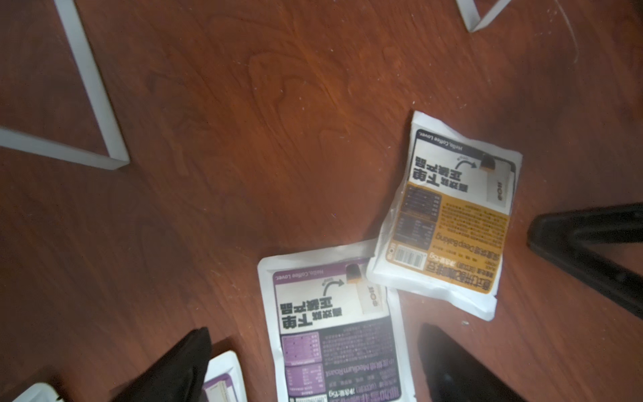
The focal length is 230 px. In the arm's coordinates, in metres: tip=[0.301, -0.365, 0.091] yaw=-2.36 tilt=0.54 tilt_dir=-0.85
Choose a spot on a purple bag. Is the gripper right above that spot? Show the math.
Purple bag: pixel (334, 334)
Where the gripper would land: (313, 286)
Offset right in the image ≈ 0.015 m
Offset up in the image ≈ -0.033 m
Image right, in the arm's axes = (cos(yaw), sin(yaw)) = (cos(-2.36), sin(-2.36)) = (-0.710, -0.704)
Image up, in the arm's axes = (-sin(yaw), cos(yaw)) = (0.704, -0.710)
Move = offset right × image right + offset up × image up = 0.015 × (-0.710, -0.704) + (-0.033) × (0.704, -0.710) = (-0.034, 0.013) m
Target = tip + move = (0.301, -0.365) + (-0.034, 0.013) = (0.267, -0.352) m
Distance to move = √((-0.034)² + 0.013²) = 0.036 m
Lined up (within 0.02 m)? 0.036 ≥ 0.02, so no
